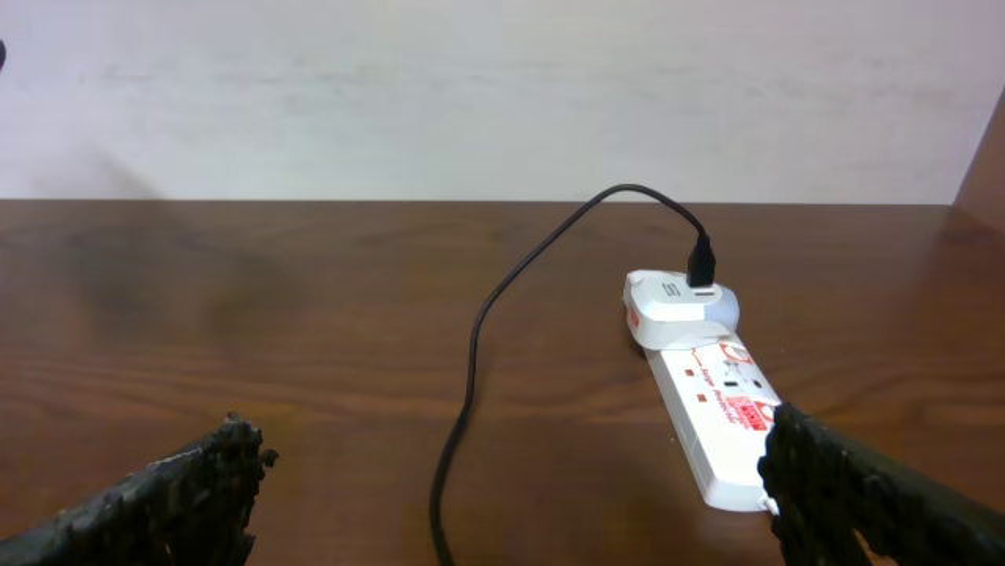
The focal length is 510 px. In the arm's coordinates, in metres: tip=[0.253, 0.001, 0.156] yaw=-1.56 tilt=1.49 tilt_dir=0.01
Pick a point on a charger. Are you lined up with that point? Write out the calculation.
Charger: at (473, 349)
Spot straight below the gripper: below the image
Error right in the image: about -0.019 m
Error up in the image: about 0.234 m
Image right, in the arm's axes = (cos(yaw), sin(yaw)) = (cos(-1.56), sin(-1.56)) = (0.011, -1.000)
Image up, in the arm's axes = (-sin(yaw), cos(yaw)) = (1.000, 0.011)
Move = error right * image right + error up * image up = -0.019 * (0.011, -1.000) + 0.234 * (1.000, 0.011) = (0.234, 0.022) m
Goal = tip + move = (0.253, 0.001) + (0.234, 0.022) = (0.487, 0.023) m
Distance to move = sqrt(0.234^2 + 0.022^2) = 0.235 m
Lined up (within 0.02 m)? 0.235 >= 0.02, so no
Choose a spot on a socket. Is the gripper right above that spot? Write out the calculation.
Socket: at (715, 404)
Spot straight below the gripper: below the image
Error right in the image: about 0.126 m
Error up in the image: about 0.159 m
Image right, in the arm's axes = (cos(yaw), sin(yaw)) = (cos(-1.56), sin(-1.56)) = (0.011, -1.000)
Image up, in the arm's axes = (-sin(yaw), cos(yaw)) = (1.000, 0.011)
Move = error right * image right + error up * image up = 0.126 * (0.011, -1.000) + 0.159 * (1.000, 0.011) = (0.160, -0.124) m
Goal = tip + move = (0.253, 0.001) + (0.160, -0.124) = (0.413, -0.123) m
Distance to move = sqrt(0.160^2 + (-0.124)^2) = 0.202 m
Lined up (within 0.02 m)? 0.202 >= 0.02, so no
